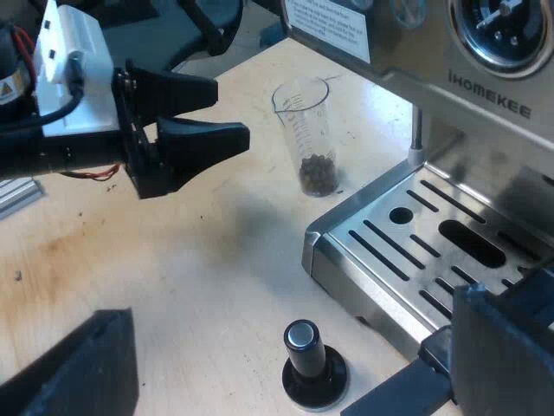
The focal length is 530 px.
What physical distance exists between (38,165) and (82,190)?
0.273 meters

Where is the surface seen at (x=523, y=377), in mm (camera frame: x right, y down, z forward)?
(37, 25, 84)

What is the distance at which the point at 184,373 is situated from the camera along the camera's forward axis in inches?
17.21

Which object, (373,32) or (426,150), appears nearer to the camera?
(373,32)

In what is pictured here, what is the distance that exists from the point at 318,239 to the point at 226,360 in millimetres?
125

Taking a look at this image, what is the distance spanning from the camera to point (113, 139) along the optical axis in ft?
1.247

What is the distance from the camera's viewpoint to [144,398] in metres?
0.429

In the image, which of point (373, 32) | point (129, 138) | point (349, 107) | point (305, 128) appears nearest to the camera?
point (373, 32)

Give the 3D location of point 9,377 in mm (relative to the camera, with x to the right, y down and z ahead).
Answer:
(-243, 141, 469)

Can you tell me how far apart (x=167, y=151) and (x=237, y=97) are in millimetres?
348

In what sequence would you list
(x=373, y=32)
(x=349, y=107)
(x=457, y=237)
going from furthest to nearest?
1. (x=349, y=107)
2. (x=457, y=237)
3. (x=373, y=32)

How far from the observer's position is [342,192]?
1.773ft

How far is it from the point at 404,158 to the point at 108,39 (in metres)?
1.052

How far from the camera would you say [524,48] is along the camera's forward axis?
7.40 inches

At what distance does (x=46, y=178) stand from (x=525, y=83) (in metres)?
0.600

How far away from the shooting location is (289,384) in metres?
0.399

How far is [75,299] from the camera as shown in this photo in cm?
51.6

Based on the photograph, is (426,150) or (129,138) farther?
(426,150)

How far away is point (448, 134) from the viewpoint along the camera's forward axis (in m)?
0.413

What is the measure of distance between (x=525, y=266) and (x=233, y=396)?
238 mm

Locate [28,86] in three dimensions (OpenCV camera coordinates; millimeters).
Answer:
(-172, -88, 358)

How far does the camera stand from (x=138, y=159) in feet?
1.178

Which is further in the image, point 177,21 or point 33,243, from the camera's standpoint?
point 177,21
